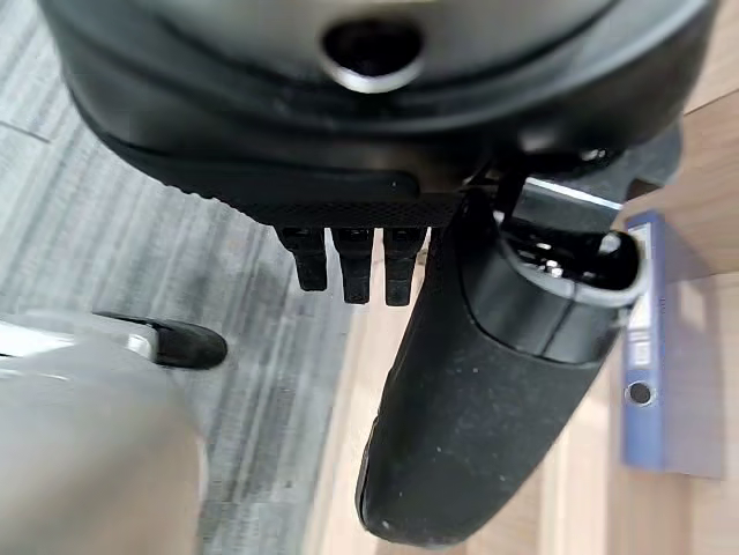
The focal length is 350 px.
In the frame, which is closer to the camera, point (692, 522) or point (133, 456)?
point (133, 456)

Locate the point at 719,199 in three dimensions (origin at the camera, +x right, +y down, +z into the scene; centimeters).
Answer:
(37.8, -10.2, 39.1)

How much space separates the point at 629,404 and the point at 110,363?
18.14 inches

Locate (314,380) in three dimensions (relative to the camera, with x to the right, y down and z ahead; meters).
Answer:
(-0.134, 0.171, 0.661)

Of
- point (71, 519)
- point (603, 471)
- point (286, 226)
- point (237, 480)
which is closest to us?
point (286, 226)

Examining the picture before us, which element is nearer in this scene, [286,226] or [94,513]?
[286,226]

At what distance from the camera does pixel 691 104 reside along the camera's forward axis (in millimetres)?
304

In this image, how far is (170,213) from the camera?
58.2 cm

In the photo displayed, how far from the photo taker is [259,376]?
612 millimetres

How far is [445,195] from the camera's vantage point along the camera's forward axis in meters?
0.083

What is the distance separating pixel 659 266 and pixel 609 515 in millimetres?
267

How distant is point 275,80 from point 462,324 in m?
0.047

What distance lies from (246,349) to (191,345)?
0.344ft

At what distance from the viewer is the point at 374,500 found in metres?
0.083

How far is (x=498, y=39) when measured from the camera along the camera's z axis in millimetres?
41

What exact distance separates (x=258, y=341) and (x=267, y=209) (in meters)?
0.577

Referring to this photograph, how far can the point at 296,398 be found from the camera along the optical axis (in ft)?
2.096

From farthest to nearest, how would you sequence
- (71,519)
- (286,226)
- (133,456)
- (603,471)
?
(603,471), (133,456), (71,519), (286,226)

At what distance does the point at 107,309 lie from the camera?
0.523 meters

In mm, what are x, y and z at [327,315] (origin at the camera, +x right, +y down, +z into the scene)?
(-115, 49, 691)

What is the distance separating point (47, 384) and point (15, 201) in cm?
54.0

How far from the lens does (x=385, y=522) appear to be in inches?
3.26

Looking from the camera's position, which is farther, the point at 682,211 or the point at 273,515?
the point at 273,515
